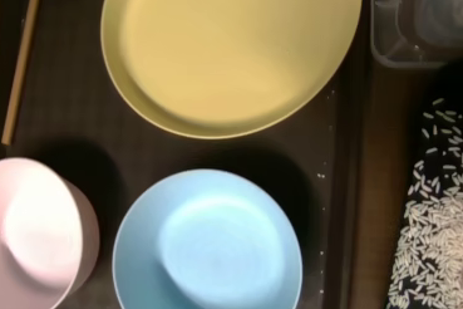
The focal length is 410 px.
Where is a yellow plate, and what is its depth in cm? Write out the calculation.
Location: (225, 43)
Edges: (104, 56), (344, 56)
Span in the image = 344 − 104 = 240 px
True span ≈ 17.3 cm
Depth = focal length × true span ÷ span in the image = 410 × 17.3 ÷ 240 = 29.6 cm
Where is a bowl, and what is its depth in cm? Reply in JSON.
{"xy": [207, 251], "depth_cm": 29.4}
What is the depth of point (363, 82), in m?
0.271
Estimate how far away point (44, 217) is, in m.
0.337
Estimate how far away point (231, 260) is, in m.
0.288
